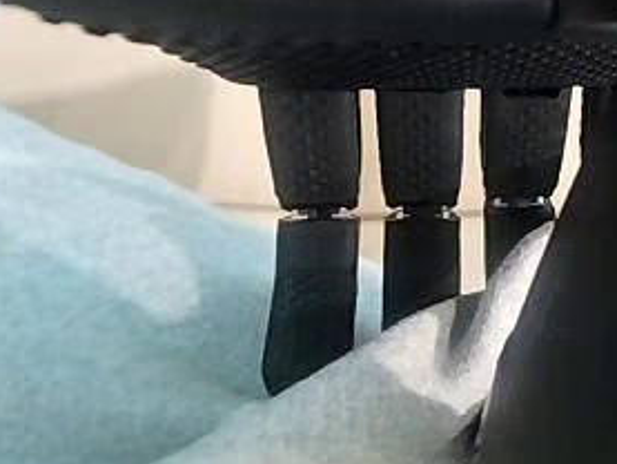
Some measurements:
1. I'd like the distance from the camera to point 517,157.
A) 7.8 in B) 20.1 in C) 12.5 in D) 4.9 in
D
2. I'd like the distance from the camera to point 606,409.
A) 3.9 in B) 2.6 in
B
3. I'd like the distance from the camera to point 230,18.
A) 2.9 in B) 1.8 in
A
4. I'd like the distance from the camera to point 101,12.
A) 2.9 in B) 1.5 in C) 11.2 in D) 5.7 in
A
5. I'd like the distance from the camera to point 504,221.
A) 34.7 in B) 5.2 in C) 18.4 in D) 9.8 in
B
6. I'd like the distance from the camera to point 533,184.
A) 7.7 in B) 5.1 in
B
